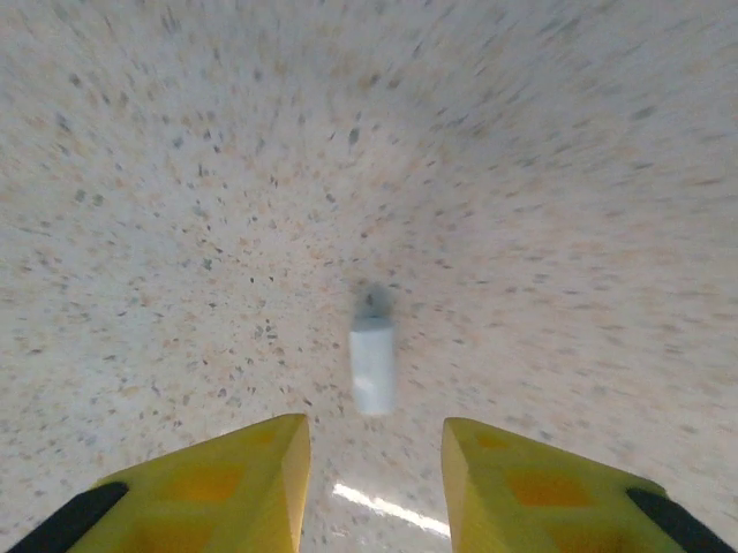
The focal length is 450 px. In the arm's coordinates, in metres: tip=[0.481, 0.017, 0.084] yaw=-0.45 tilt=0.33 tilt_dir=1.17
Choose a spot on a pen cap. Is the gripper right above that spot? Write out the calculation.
Pen cap: at (371, 363)
Where the gripper would land: (379, 344)
Offset right in the image ≈ -0.003 m
Offset up in the image ≈ -0.007 m
Image right, in the arm's axes = (cos(yaw), sin(yaw)) = (cos(-0.45), sin(-0.45)) = (0.900, -0.435)
Image up, in the arm's axes = (-sin(yaw), cos(yaw)) = (0.435, 0.900)
Move = offset right × image right + offset up × image up = -0.003 × (0.900, -0.435) + (-0.007) × (0.435, 0.900) = (-0.006, -0.005) m
New position = tip + move = (0.481, 0.017) + (-0.006, -0.005) = (0.475, 0.012) m
Length of the move = √((-0.006)² + (-0.005)²) = 0.008 m
Lined up (within 0.02 m)? 0.008 < 0.02, so yes
